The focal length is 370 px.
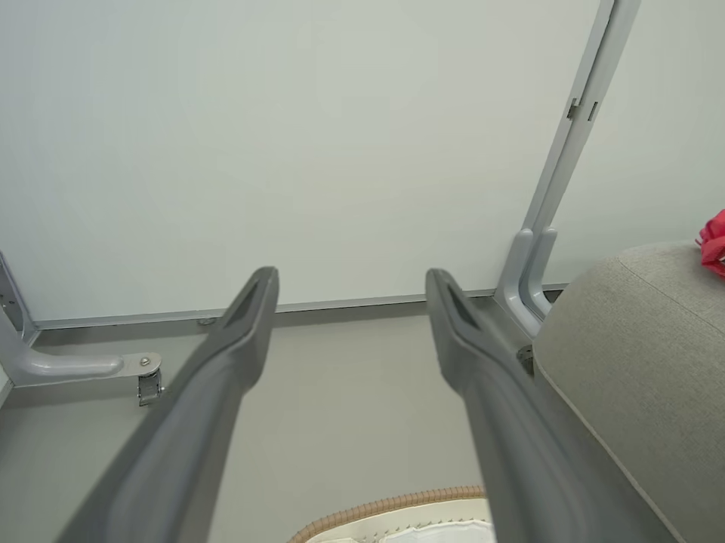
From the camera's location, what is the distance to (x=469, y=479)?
1.952 feet

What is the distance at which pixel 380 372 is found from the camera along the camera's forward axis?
2.540ft

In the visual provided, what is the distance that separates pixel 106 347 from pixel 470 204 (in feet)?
2.689

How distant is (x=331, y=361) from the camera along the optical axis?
785mm

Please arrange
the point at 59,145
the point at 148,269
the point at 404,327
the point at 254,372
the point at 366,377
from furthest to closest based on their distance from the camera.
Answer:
the point at 404,327, the point at 366,377, the point at 148,269, the point at 59,145, the point at 254,372

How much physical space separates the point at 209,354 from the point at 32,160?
68.1cm

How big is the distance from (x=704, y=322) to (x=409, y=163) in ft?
1.603

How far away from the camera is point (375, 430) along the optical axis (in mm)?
656

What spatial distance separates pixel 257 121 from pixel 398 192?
0.286 meters

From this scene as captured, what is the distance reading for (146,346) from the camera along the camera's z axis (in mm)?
753

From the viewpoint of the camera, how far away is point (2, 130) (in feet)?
1.634

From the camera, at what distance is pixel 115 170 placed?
0.570m

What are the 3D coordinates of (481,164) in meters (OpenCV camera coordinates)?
(0.232, -0.210, 0.736)

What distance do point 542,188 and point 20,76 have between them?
932mm

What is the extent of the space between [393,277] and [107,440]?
0.623 meters

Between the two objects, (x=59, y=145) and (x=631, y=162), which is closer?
(x=59, y=145)

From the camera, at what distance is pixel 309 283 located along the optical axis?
0.779 m

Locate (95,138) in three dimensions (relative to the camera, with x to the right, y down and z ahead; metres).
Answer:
(-0.409, -0.206, 0.539)

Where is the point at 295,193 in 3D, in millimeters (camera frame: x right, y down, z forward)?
(-121, -142, 670)

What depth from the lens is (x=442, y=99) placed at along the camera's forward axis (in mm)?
651

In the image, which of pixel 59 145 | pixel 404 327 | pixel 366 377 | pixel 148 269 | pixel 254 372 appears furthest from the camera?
pixel 404 327

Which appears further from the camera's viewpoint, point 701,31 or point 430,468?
point 701,31

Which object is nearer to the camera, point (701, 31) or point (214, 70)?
point (214, 70)
